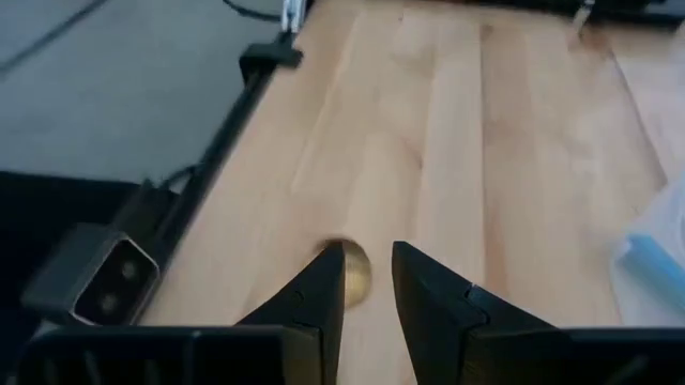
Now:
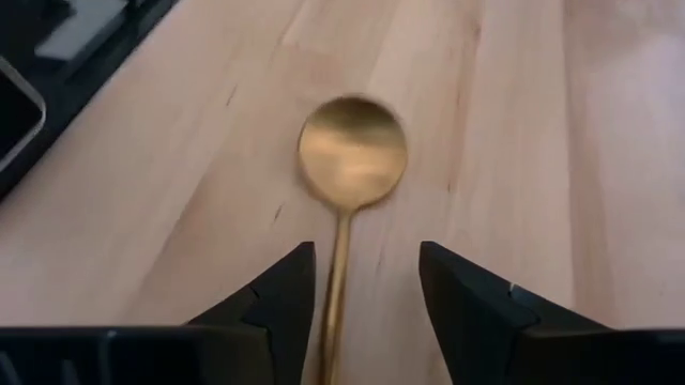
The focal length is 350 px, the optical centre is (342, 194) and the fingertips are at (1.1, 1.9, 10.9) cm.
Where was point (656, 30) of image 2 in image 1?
[539, 132]
